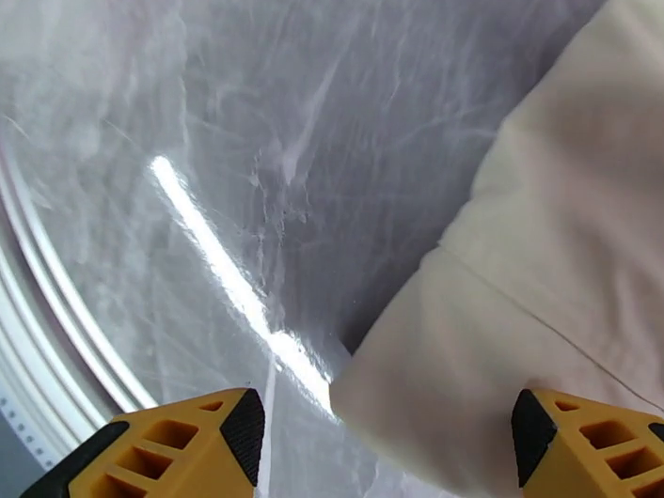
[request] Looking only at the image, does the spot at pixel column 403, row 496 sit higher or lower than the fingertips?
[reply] lower
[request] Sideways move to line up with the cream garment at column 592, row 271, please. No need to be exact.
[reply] 6 cm right
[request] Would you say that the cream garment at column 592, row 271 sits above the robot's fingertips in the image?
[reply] yes
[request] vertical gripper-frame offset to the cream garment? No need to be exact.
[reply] 2 cm up
